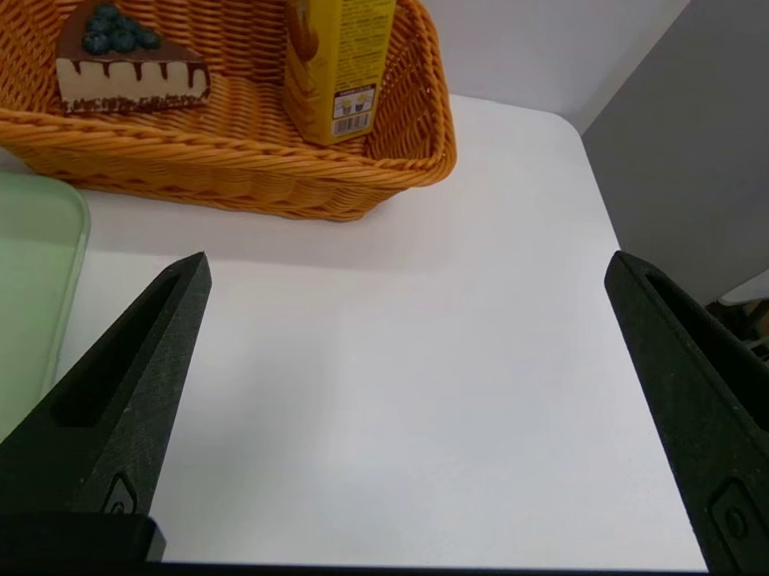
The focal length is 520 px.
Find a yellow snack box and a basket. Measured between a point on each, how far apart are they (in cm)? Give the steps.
Yellow snack box: at (337, 29), depth: about 30.7 cm
Basket: at (219, 154), depth: about 27.0 cm
Difference across the image: about 10.4 cm
Depth difference = 30.7 - 27.0 = 3.7 cm
Total distance = sqrt(difference across the image^2 + depth difference^2) = sqrt(10.4^2 + 3.7^2) = 11.0 cm
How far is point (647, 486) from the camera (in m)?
0.329
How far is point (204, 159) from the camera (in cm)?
27.0
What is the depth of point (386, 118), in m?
0.398
